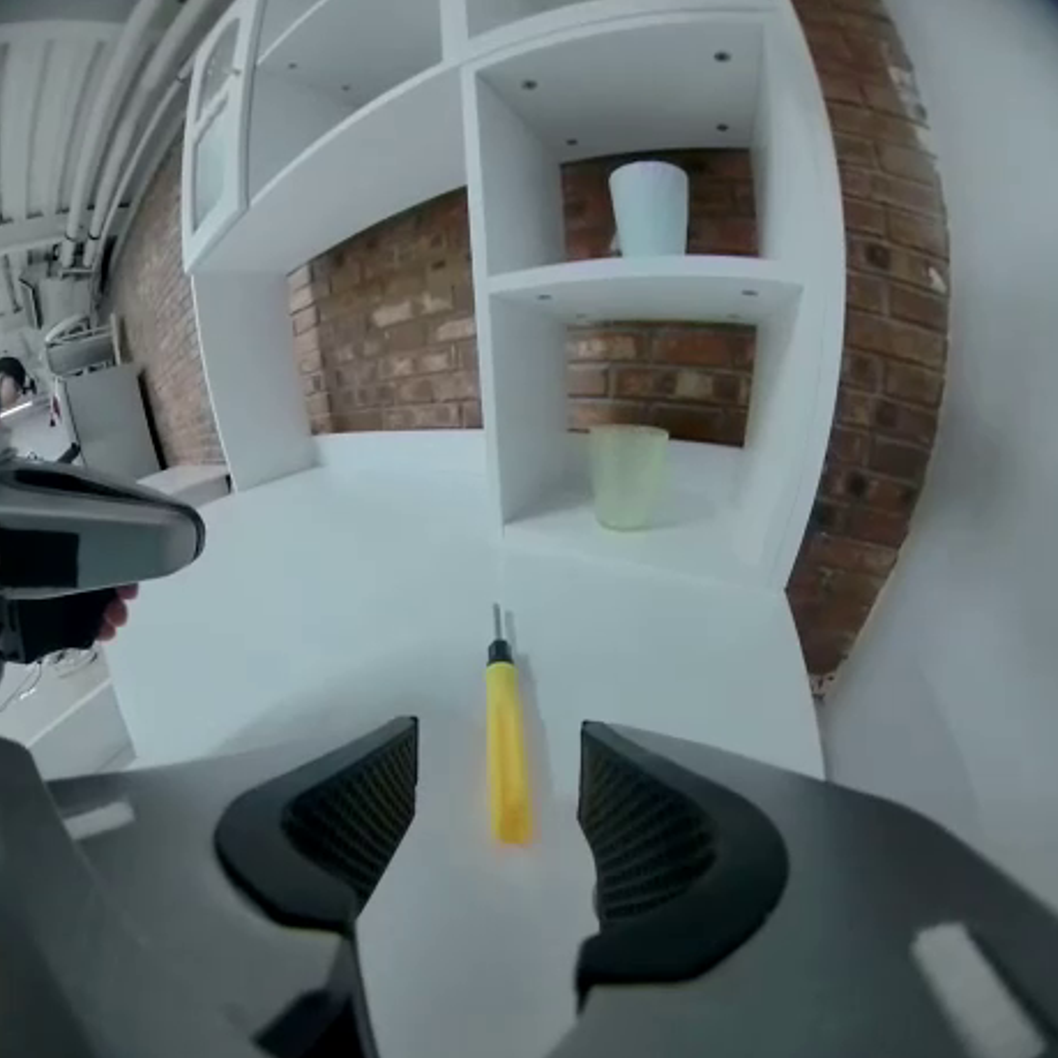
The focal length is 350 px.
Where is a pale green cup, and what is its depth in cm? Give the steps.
Position in the image: (630, 475)
Edge pixels: (591, 478), (664, 478)
Size in pixels = 664 - 591 = 73 px
True size ≈ 7.4 cm
Distance = focal length × true size / size in pixels = 350 × 7.4 / 73 = 35.5 cm
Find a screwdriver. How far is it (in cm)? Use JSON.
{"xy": [508, 757], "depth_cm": 15.0}
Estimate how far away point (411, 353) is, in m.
0.684
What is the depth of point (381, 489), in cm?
59.4
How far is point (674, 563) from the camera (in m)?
0.306
